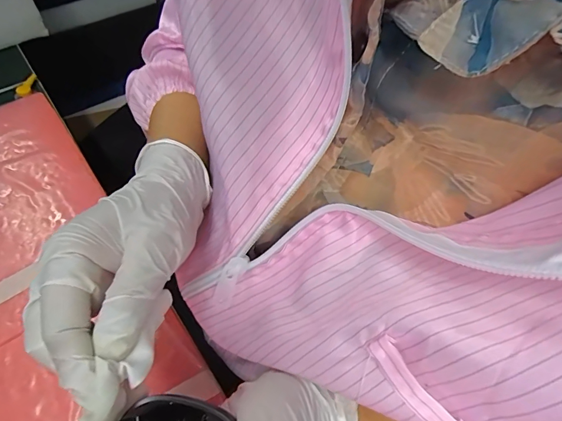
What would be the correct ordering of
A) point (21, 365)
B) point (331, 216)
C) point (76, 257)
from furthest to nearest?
1. point (21, 365)
2. point (331, 216)
3. point (76, 257)

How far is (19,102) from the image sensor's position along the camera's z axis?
40.6 centimetres

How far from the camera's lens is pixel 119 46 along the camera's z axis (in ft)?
4.132

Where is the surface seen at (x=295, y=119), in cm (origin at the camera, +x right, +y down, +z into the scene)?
(0.7, -4.6, 19.4)

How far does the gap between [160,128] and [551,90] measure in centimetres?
23.5

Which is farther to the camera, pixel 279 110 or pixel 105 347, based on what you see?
pixel 279 110

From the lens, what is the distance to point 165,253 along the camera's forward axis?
17.2cm

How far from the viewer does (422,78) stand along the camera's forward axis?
6.10 inches

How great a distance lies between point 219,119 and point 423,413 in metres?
0.155

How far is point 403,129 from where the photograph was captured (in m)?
0.165

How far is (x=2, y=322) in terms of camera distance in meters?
0.269

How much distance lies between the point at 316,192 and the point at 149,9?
143.8cm

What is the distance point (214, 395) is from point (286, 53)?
9.13 inches

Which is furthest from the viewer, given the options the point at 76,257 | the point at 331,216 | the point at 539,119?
the point at 331,216

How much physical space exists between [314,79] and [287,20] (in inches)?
1.25

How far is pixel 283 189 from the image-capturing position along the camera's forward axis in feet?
0.630

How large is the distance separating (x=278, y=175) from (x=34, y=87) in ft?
1.291

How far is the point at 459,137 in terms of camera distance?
0.482 feet

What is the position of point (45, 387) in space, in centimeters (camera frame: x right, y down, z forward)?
(-17.1, 12.9, 24.9)

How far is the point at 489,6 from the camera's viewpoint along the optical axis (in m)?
0.124

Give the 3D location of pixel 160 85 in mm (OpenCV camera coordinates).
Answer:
(-98, -101, 297)

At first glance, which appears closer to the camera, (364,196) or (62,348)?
(62,348)

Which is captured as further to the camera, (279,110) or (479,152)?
(279,110)
